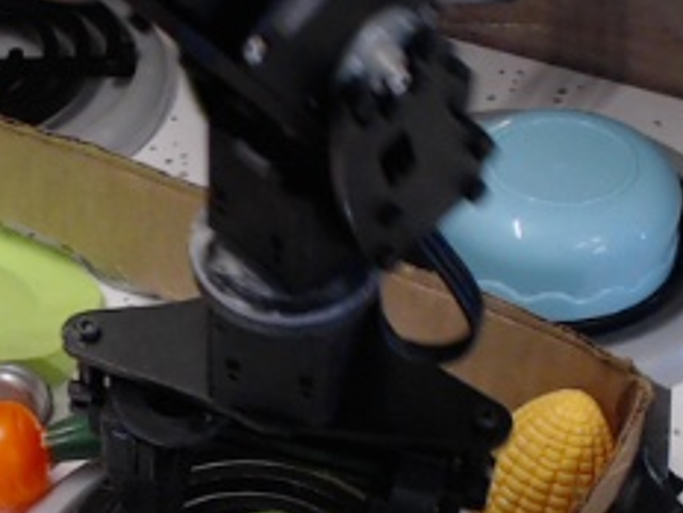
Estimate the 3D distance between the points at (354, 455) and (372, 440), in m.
0.006
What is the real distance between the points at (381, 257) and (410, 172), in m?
0.020
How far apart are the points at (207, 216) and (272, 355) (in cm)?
3.2
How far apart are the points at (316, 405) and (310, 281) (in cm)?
4.5
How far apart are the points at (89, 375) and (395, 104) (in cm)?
13.2
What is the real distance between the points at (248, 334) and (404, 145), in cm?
6.2
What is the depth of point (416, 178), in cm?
33.0
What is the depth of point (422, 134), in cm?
32.0
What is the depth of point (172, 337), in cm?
40.6
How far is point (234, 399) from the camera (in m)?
0.394
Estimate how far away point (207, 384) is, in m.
0.399
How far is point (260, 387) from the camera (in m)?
0.387
